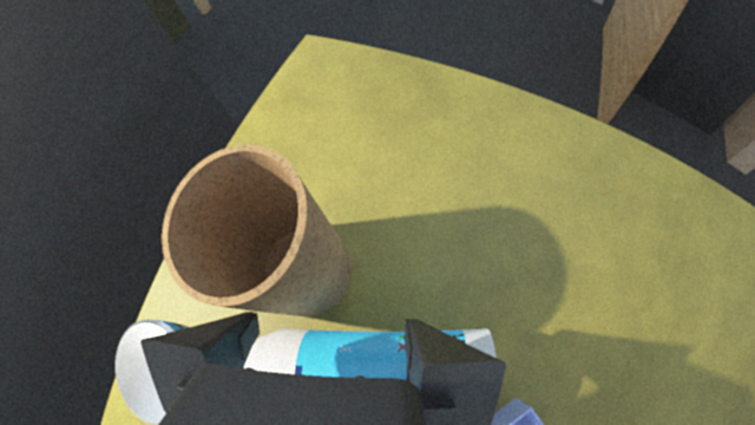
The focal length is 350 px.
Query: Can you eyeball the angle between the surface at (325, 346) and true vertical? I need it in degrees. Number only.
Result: 47
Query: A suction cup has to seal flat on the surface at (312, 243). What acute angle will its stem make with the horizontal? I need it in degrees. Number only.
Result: 2
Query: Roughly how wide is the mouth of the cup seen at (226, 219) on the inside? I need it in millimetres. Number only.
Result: 68
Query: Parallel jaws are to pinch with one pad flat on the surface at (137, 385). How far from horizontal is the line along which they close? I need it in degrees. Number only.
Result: 90
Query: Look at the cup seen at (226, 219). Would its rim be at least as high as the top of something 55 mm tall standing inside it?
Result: yep
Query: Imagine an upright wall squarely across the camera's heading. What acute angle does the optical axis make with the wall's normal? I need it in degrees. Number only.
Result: 69
